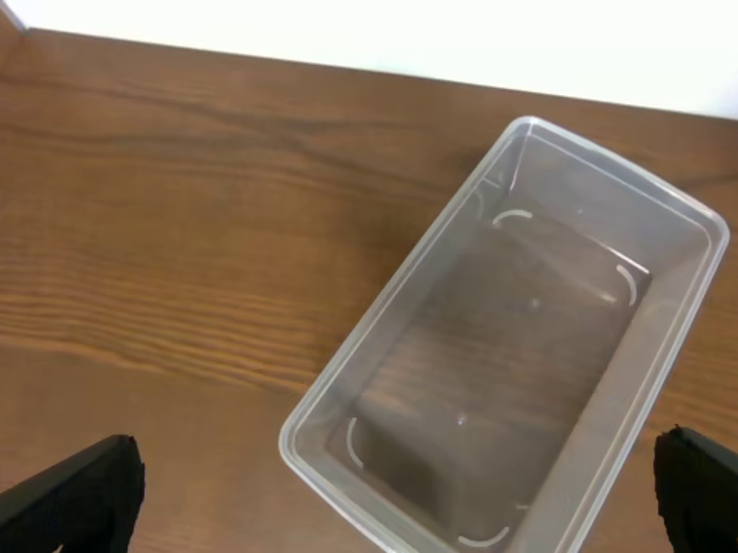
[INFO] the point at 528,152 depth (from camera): 411 millimeters
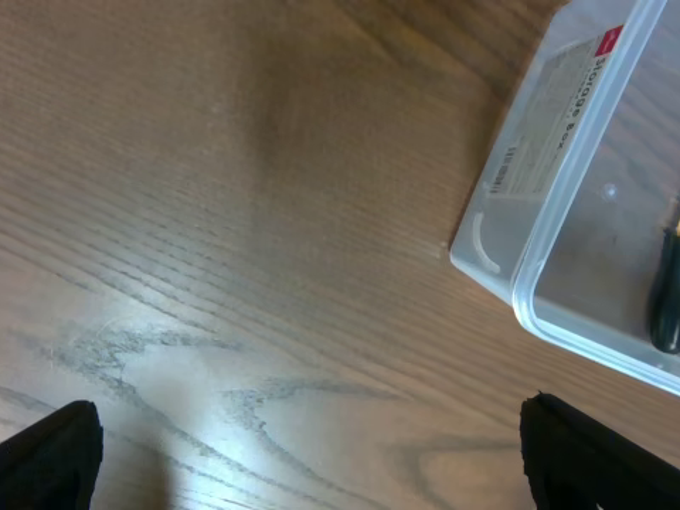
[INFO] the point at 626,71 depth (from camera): 178 millimeters
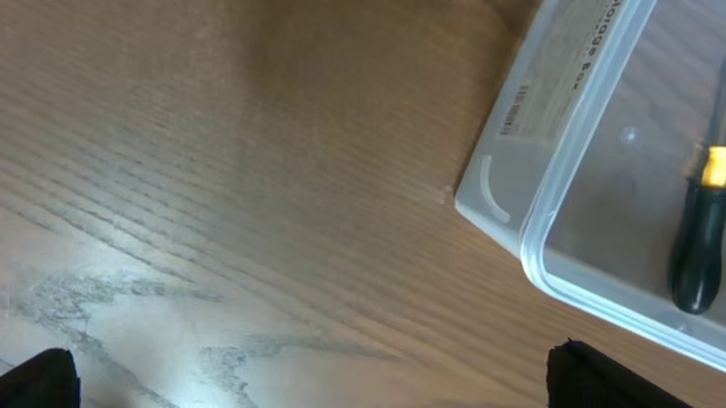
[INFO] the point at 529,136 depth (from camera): 228 millimeters
